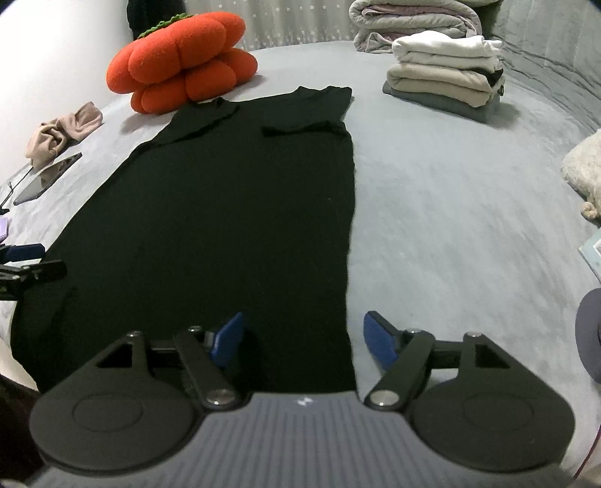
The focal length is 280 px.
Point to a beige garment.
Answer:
[63, 131]

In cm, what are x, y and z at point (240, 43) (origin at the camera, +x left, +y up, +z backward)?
(55.7, 181.7, -194.3)

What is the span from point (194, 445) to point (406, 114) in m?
0.45

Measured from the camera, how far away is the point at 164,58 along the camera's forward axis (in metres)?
0.44

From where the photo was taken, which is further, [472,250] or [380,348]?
[472,250]

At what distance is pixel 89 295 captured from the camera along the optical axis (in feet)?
0.64

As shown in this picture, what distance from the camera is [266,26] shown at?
181.8 cm

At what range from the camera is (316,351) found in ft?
0.48

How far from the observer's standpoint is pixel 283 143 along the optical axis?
327 millimetres

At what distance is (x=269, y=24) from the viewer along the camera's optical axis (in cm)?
180.0

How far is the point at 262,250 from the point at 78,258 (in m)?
0.22

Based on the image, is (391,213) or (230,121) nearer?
(391,213)

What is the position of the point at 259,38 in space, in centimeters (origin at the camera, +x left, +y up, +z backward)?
(38.3, 182.5, -190.5)

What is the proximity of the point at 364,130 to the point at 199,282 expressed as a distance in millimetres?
281

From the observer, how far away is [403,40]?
0.34m

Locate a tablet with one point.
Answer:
[49, 176]

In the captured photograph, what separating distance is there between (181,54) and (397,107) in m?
0.46

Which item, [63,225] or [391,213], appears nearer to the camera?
[391,213]

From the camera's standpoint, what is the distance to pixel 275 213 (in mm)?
233
